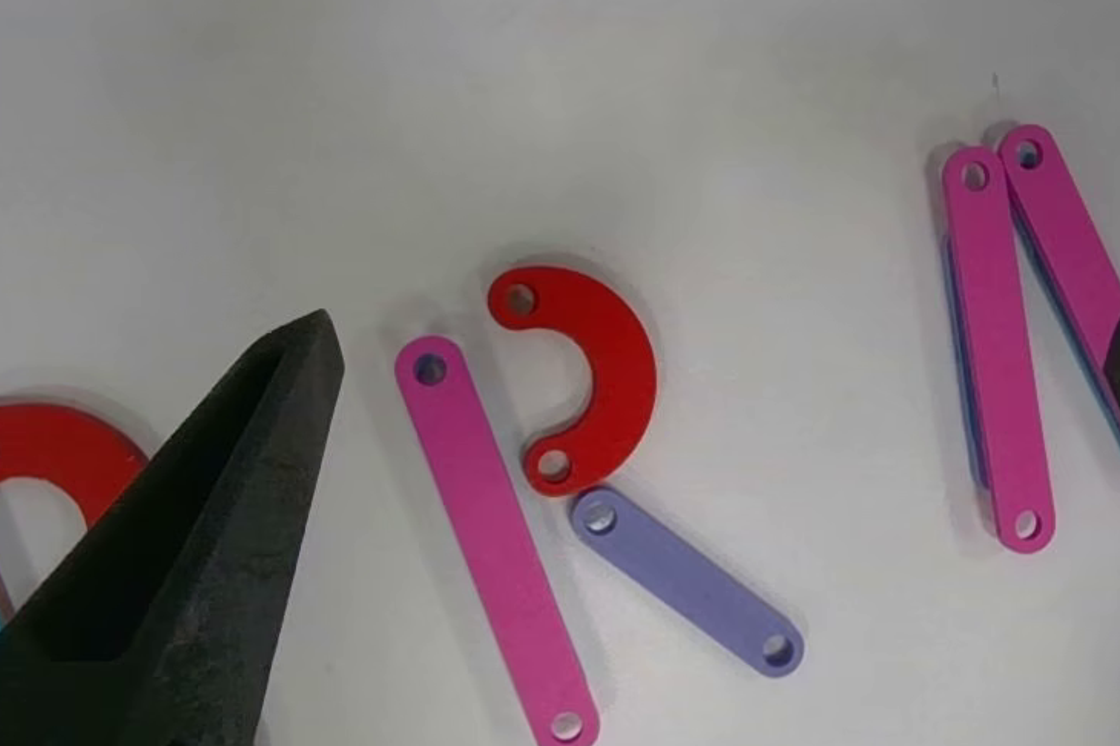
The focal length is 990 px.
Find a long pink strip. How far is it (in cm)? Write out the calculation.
Pixel: (975, 174)
Edges: (968, 147), (1025, 551)
Size in pixels = √((1025 - 968)² + (551 - 147)²) = 408 px
Physical size ≈ 13.0 cm
Depth = focal length × physical size / size in pixels = 990 × 13.0 / 408 = 31.5 cm
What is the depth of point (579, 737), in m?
0.294
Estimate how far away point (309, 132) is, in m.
0.283
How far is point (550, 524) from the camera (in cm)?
30.0
